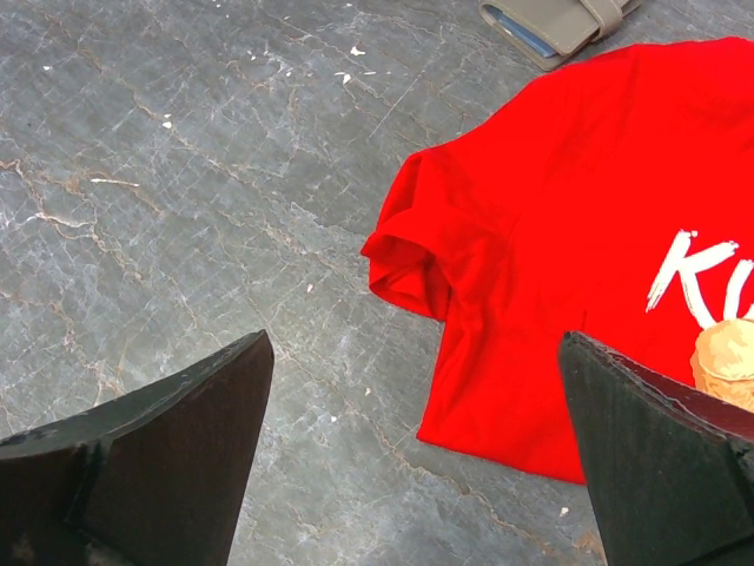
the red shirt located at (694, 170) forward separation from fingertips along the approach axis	17.9 cm
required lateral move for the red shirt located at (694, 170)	right
